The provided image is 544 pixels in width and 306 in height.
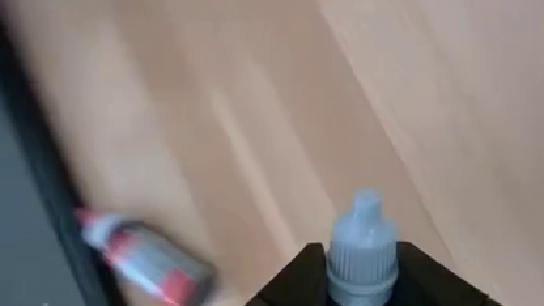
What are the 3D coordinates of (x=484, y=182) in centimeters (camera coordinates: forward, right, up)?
(20.3, 10.7, -1.5)

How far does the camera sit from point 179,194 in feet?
0.991

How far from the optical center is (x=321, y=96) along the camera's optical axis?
249 mm

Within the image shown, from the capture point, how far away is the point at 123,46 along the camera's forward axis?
0.329m

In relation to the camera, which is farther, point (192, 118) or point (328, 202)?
point (192, 118)

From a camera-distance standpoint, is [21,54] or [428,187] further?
[21,54]

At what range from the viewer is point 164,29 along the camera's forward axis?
310 mm

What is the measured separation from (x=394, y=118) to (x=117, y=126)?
0.688 feet

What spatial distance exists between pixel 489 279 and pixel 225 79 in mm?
197

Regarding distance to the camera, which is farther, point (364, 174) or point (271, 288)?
point (364, 174)

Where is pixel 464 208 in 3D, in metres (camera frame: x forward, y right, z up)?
(0.207, 0.099, -0.028)

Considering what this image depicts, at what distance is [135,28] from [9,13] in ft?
0.492

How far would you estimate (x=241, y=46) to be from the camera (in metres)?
0.277

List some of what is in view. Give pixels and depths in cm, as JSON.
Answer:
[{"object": "wooden table", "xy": [481, 118], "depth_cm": 20.5}, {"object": "tiny food coloring bottle", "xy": [357, 290], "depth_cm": 8.8}]

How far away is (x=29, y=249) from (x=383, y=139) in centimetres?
32.6

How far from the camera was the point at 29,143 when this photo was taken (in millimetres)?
364

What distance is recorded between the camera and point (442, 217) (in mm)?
213

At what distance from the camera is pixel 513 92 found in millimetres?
198
